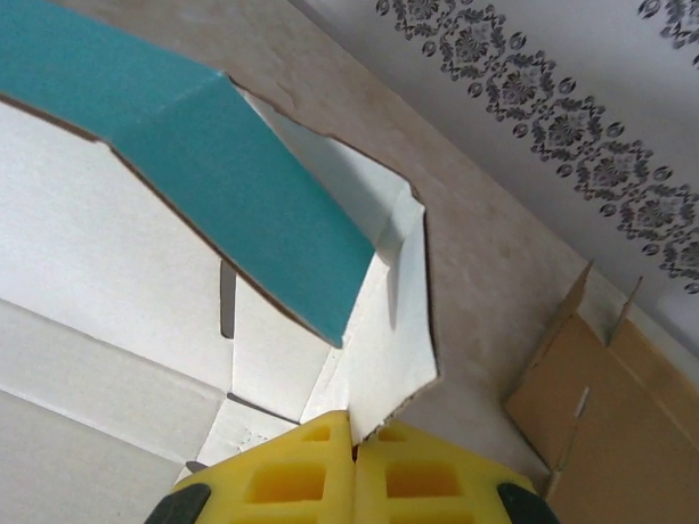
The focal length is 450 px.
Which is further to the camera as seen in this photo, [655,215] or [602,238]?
[602,238]

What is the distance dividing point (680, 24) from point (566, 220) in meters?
0.19

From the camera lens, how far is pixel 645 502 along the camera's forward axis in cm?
31.8

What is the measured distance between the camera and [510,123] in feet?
1.45

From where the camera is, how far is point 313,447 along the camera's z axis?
0.245ft

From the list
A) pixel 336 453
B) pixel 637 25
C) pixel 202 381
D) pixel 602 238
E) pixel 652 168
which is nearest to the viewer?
pixel 336 453

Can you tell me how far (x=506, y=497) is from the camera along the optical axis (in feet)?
0.20

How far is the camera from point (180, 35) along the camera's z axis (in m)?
0.34

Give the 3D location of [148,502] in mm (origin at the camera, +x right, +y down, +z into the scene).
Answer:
(-69, 83, 152)

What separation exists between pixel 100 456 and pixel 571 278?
409 mm

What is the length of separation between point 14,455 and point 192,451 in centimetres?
5.7

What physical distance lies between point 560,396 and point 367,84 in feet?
1.04

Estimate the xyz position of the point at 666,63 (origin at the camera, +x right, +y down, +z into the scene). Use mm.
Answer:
(255, -160, 360)

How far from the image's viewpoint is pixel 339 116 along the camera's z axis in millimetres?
382

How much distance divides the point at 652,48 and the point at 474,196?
17.8 centimetres

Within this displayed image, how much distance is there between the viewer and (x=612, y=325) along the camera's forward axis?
0.42 m

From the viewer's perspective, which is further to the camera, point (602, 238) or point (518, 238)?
point (602, 238)

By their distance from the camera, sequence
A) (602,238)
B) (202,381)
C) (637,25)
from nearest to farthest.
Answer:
(202,381) < (637,25) < (602,238)

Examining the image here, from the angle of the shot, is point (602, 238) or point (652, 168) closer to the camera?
point (652, 168)

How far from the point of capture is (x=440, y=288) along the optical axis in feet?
1.09

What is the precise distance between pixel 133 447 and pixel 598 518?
0.29m

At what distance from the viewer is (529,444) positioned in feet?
0.97

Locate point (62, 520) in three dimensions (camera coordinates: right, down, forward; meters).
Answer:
(-0.094, 0.085, 0.144)
